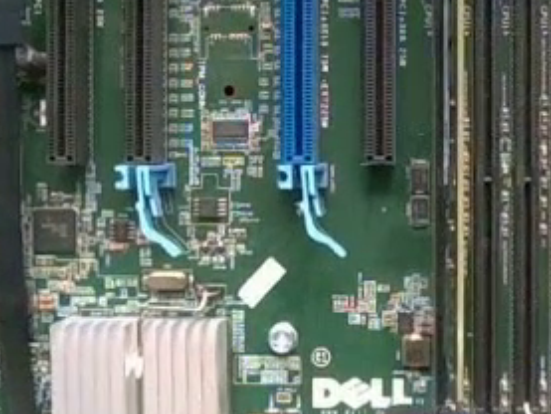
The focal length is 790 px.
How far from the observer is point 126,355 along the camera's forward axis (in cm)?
21.0

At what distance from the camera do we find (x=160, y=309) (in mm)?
214

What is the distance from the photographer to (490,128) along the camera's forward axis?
20.0 cm

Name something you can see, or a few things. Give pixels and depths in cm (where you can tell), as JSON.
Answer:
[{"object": "long thin green ram stick", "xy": [460, 134]}, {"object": "green Dell motherboard", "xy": [239, 56], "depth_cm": 21.1}]

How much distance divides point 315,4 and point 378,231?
6.2 cm

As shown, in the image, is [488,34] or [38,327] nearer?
[488,34]

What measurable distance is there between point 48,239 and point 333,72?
0.292 feet

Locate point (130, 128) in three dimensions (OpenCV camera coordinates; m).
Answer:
(-0.037, -0.021, 0.211)

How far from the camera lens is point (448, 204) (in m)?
0.203

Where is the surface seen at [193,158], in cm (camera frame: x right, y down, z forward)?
(-2.1, -1.3, 21.4)

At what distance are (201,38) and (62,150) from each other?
4.7 cm

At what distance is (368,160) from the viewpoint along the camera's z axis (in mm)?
201

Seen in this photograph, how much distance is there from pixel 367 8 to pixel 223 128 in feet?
0.162

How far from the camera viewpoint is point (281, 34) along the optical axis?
20.1cm

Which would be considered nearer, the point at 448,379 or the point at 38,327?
the point at 448,379

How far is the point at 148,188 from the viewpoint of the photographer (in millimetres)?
201

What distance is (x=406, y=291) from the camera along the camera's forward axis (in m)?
0.208
